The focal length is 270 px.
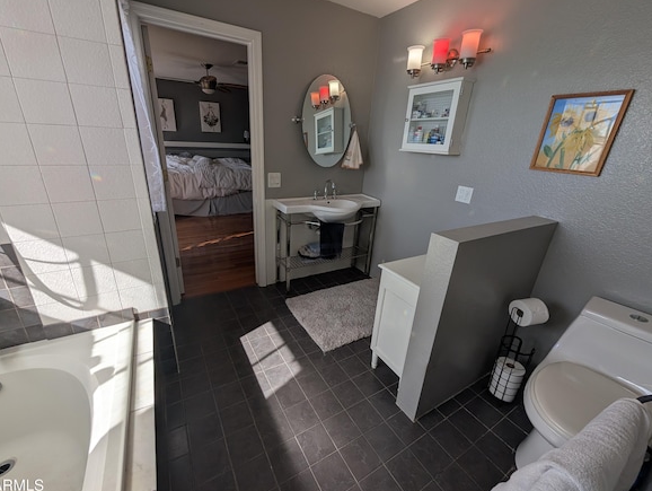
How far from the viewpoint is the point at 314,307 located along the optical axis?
2.39m

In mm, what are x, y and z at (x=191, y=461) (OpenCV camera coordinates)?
(-627, 989, 1257)

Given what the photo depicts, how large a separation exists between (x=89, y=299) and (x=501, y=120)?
8.49 feet

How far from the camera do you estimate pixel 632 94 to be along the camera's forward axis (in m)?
1.29

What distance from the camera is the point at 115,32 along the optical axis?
109cm

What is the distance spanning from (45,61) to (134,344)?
1283mm

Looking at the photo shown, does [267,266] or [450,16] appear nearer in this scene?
[450,16]

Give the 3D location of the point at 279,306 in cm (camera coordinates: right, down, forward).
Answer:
(-42, 53, 240)

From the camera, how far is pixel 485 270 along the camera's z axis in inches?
53.3

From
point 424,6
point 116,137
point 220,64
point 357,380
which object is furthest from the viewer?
point 220,64

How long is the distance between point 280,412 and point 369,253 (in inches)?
72.4

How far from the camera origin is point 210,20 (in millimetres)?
1794

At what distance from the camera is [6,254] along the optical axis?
1134 mm

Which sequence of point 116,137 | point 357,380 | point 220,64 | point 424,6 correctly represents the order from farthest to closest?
point 220,64
point 424,6
point 357,380
point 116,137

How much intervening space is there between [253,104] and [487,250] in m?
1.96

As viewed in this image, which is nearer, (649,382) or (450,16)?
(649,382)

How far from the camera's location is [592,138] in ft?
4.67

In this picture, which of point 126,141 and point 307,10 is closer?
point 126,141

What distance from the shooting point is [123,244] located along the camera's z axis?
135cm

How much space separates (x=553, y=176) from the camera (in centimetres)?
158

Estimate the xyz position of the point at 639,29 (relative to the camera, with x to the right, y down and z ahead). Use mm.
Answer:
(1372, -952, 1249)

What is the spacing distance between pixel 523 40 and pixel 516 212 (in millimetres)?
995

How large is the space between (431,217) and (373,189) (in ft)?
2.46
